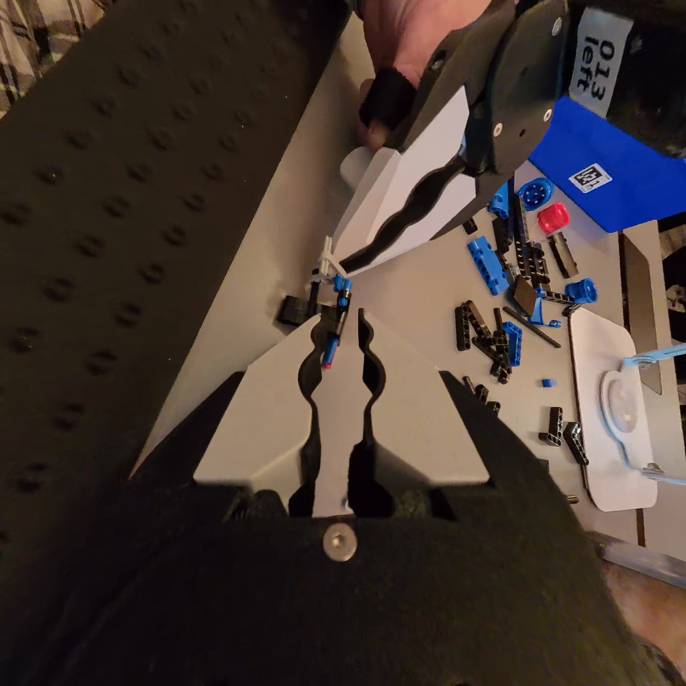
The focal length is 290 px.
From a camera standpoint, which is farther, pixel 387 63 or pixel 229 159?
pixel 387 63

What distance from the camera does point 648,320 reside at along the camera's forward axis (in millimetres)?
465

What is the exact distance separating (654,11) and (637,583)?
333mm

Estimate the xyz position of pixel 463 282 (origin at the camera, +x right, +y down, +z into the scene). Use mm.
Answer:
(110, -56, 263)

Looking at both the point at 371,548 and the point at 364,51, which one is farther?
the point at 364,51

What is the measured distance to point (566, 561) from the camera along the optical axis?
5.1 cm

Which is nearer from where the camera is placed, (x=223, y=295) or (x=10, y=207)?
(x=10, y=207)

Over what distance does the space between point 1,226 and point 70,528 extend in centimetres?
11.5

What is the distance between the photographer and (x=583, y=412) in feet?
1.03

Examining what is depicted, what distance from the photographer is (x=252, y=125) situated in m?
0.17

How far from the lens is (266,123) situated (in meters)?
0.17

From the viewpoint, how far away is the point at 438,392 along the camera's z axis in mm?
86

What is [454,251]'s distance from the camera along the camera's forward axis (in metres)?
0.26

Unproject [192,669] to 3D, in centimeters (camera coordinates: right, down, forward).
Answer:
(-1.9, 4.2, 3.7)

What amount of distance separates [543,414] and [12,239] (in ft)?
1.26

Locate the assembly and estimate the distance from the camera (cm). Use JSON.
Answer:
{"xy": [293, 310], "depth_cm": 17.1}

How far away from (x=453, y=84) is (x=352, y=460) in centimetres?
20.1

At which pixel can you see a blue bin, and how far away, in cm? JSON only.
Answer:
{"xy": [601, 163], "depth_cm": 34.6}

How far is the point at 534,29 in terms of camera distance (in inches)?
5.05
